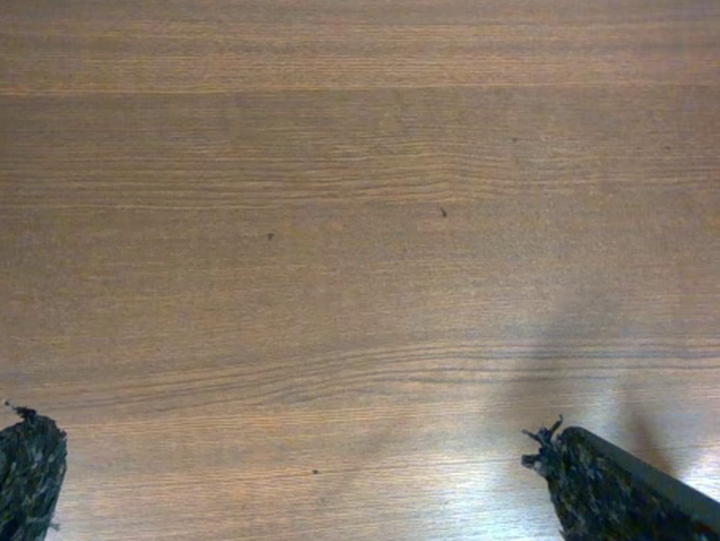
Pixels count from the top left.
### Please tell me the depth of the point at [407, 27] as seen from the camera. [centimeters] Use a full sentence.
In this image, the depth of the point at [407, 27] is roughly 47.9 cm.

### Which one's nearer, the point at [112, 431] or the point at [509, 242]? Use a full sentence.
Measured from the camera, the closer of the point at [112, 431] and the point at [509, 242] is the point at [112, 431].

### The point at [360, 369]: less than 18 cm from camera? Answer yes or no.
no

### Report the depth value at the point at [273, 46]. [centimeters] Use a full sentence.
The point at [273, 46] has a depth from the camera of 45.6 cm.

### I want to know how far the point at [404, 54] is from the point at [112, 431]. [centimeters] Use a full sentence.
The segment joining the point at [404, 54] and the point at [112, 431] has a length of 41.9 cm.

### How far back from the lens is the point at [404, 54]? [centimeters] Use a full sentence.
Relative to the camera, the point at [404, 54] sits at a depth of 47.6 cm.

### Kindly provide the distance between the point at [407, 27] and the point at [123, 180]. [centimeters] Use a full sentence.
Measured point to point, the point at [407, 27] and the point at [123, 180] are 29.3 cm apart.

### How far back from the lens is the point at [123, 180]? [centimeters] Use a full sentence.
The distance between the camera and the point at [123, 180] comes out to 42.3 cm.

